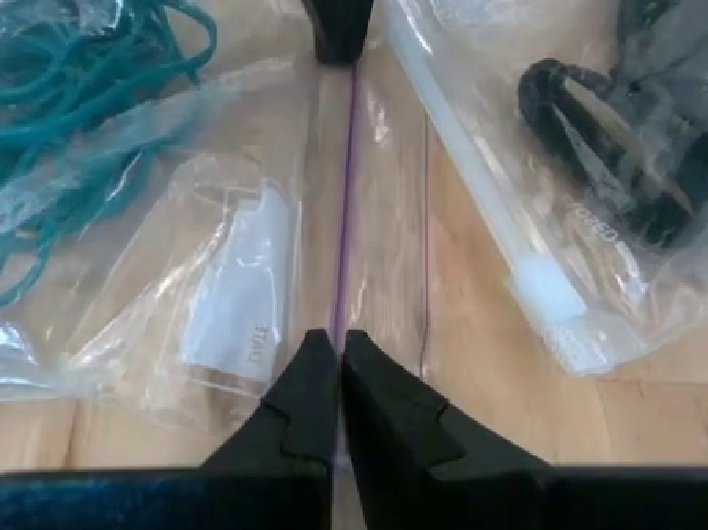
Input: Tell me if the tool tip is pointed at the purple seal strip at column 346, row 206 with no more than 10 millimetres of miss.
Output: No.
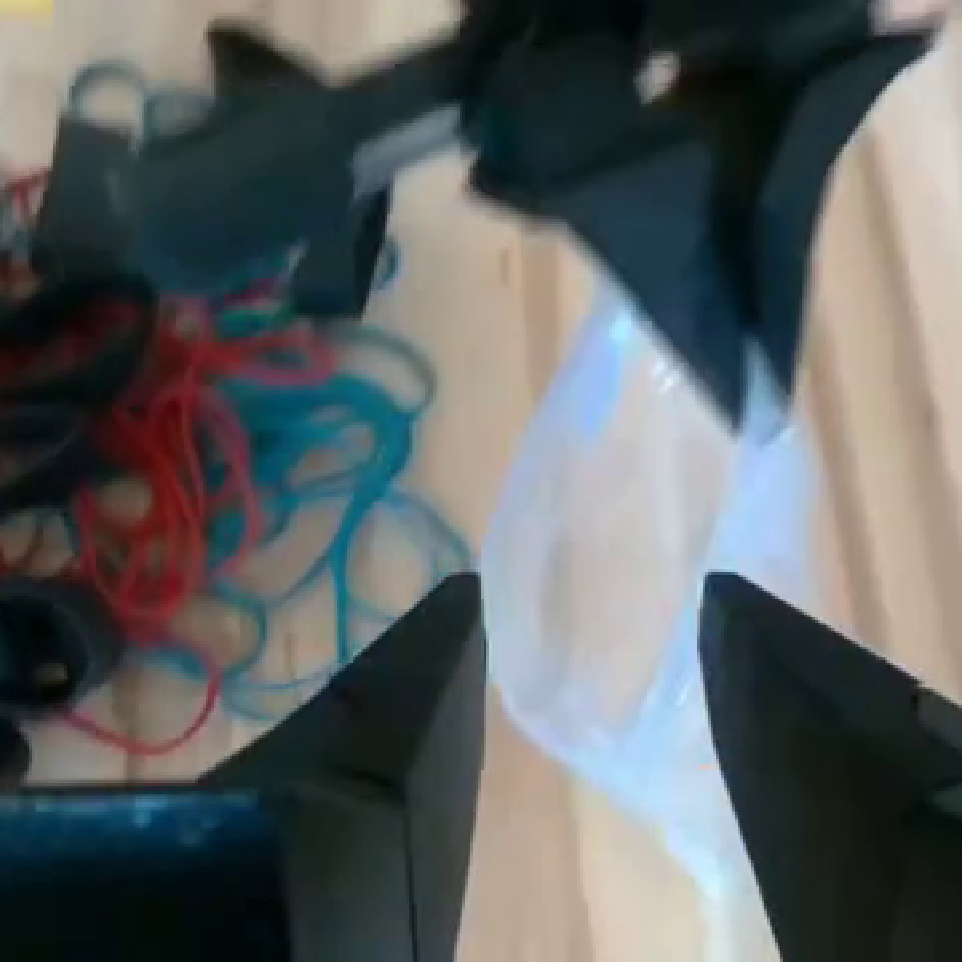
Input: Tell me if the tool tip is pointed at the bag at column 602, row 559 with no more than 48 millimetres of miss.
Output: No.
